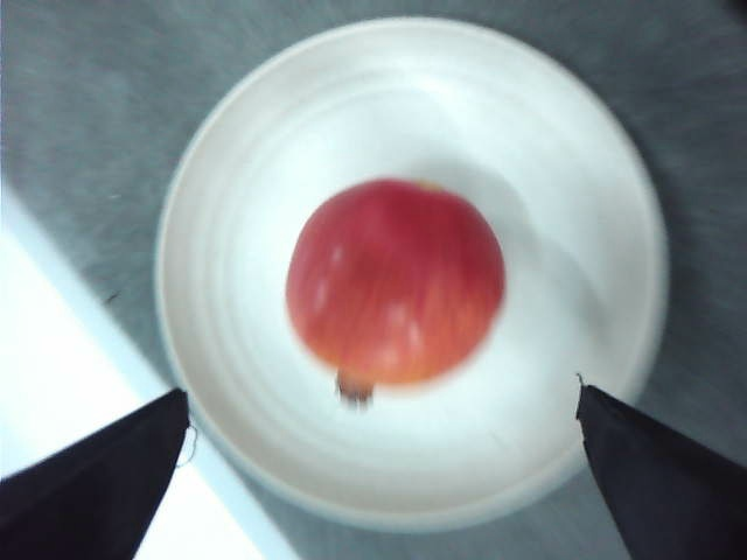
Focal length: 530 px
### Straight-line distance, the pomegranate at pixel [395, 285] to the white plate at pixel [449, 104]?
9.5cm.

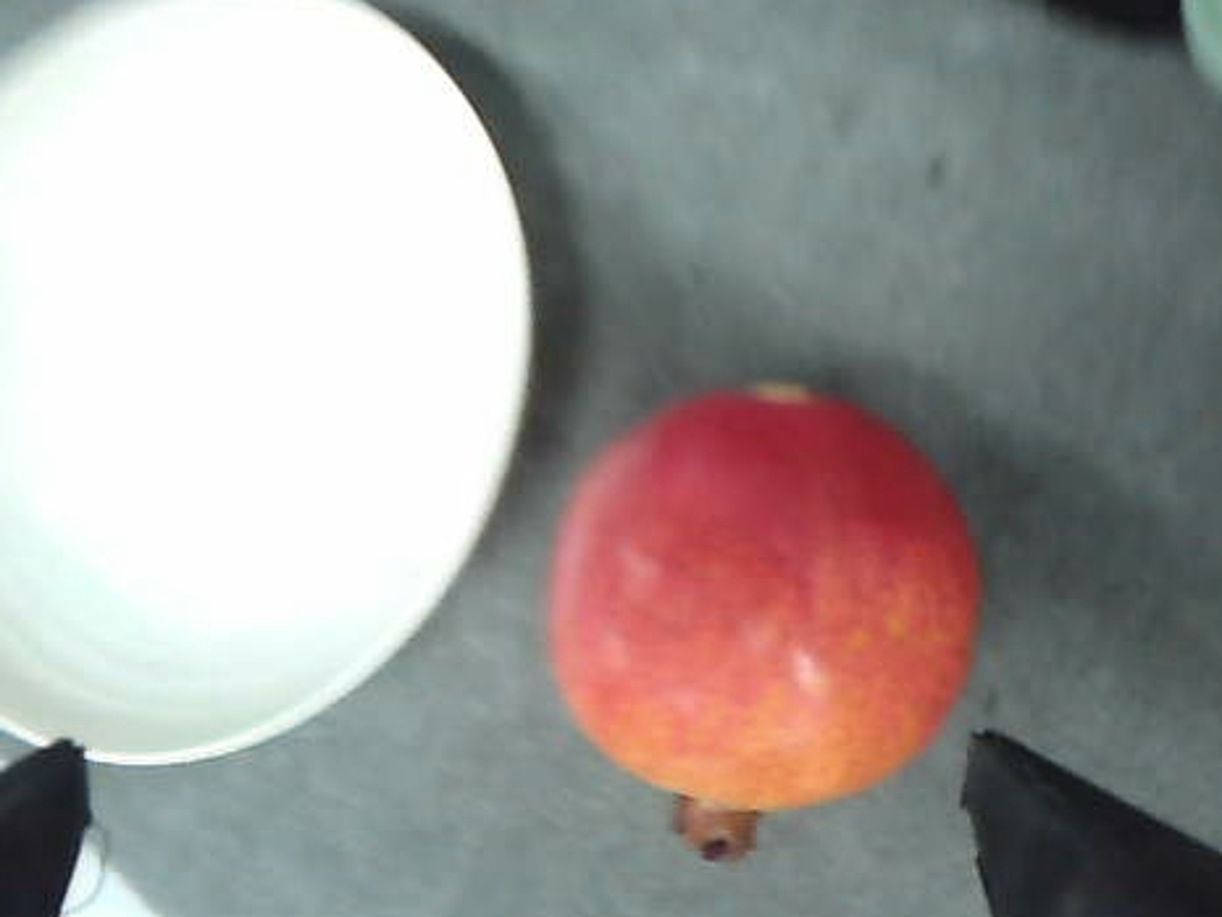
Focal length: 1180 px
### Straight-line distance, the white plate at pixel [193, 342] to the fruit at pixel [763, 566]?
19.0cm.

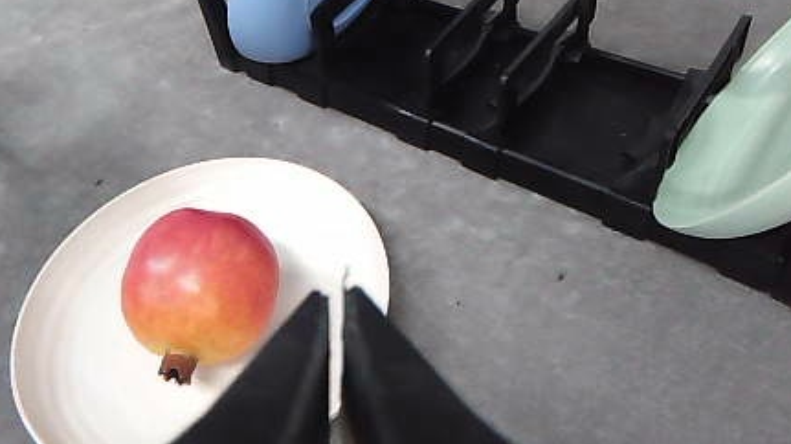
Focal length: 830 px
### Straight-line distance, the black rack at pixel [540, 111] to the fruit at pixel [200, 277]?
24.4cm.

